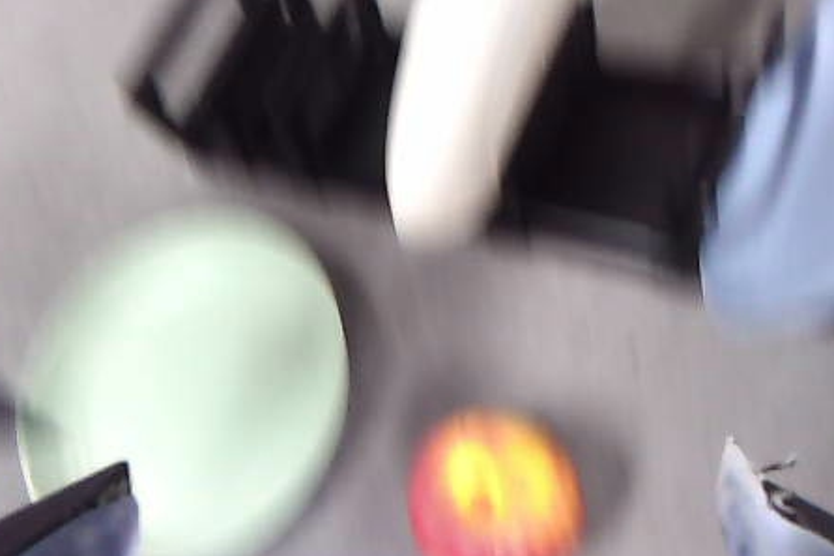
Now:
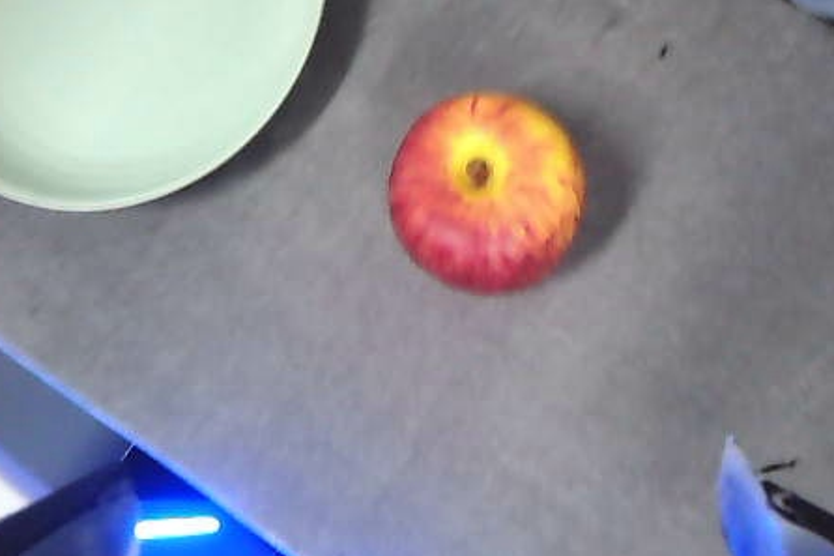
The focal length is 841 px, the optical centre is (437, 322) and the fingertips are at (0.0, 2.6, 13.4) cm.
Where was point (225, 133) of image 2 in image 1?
[286, 495]
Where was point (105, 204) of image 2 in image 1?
out of view
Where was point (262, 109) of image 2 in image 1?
[315, 468]
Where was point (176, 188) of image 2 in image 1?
[253, 552]
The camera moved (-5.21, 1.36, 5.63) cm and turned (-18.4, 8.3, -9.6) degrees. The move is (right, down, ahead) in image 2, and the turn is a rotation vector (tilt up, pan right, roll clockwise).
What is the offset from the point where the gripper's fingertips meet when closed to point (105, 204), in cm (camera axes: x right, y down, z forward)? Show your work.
In image 1: out of view, so can't triangulate
Depth ~ 35.2 cm
Right of the camera = (x - centre x) * depth / focal length = (105 - 437) * 35.2 / 841 = -13.9 cm
Down from the camera = (y - centre y) * depth / focal length = (204 - 322) * 35.2 / 841 = -4.9 cm
From the fingertips = (right, down, depth) - fingertips = (-13.9, -4.9, 35.2) - (0.0, 2.6, 13.4) = (-13.9, -7.5, 21.8) cm
Between the fingers? no
